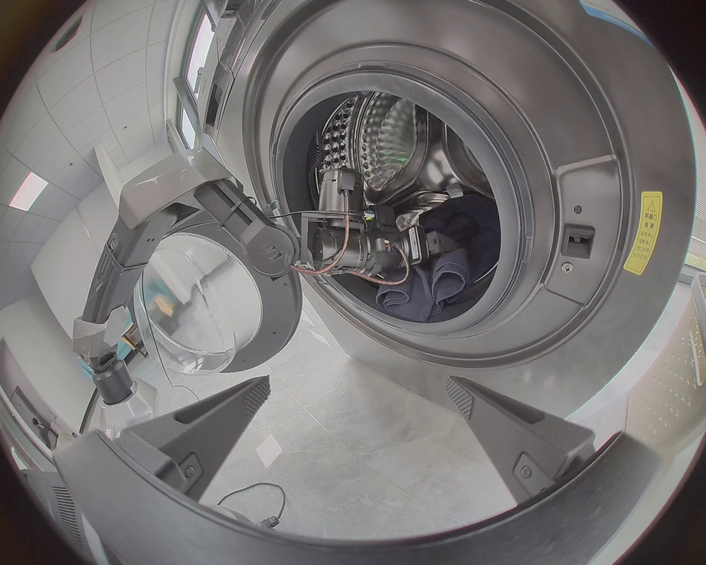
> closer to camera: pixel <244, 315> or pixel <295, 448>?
pixel <244, 315>
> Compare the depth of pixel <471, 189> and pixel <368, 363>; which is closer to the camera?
pixel <471, 189>
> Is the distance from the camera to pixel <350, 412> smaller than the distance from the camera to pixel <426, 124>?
no
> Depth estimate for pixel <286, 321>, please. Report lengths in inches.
around 15.7 in
